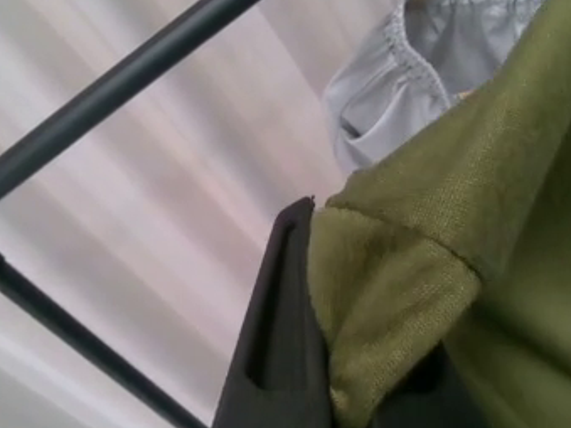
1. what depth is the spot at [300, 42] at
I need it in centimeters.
103.4 cm
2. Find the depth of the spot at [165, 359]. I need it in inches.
49.5 in
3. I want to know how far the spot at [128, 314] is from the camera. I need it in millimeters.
1177 mm
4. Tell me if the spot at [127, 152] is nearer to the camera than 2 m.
Yes
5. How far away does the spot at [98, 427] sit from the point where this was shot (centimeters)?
128.4 cm
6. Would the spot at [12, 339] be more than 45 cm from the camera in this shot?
Yes
